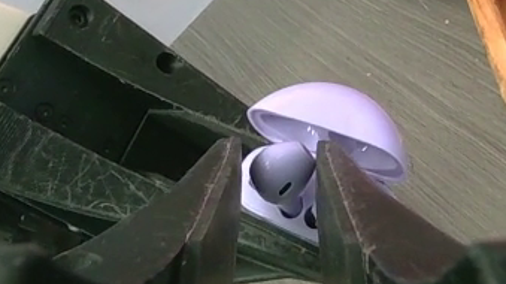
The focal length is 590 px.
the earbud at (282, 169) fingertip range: 0.3 inches
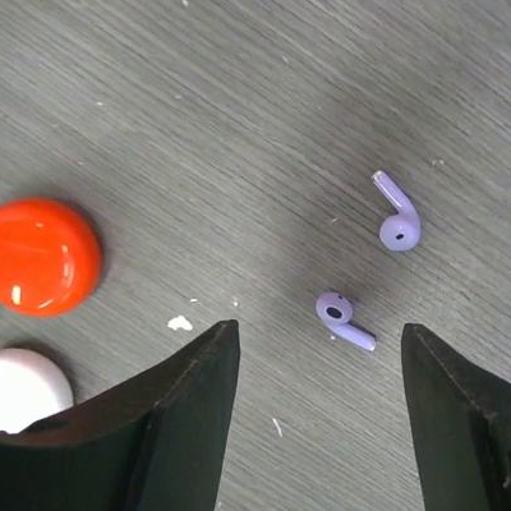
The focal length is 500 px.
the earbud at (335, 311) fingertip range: 2.2 inches
